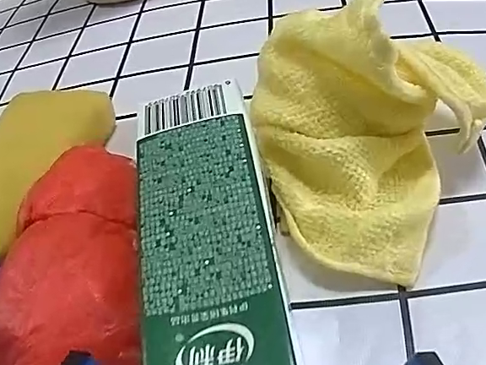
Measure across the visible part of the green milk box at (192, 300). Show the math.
Real span ≈ 3.6 cm
Edges: (140, 310), (283, 284)
Apparent span = √((283 − 140)² + (310 − 284)²) = 145 px
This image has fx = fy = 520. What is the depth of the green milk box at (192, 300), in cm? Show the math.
Distance from the camera = focal length × real span ÷ apparent span = 520 × 3.6 ÷ 145 = 12.9 cm
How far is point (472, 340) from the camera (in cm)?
15.5
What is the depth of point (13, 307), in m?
0.141
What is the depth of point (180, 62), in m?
0.285
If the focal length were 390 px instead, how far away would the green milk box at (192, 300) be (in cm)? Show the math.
Distance from the camera = focal length × real span ÷ apparent span = 390 × 3.6 ÷ 145 = 9.7 cm
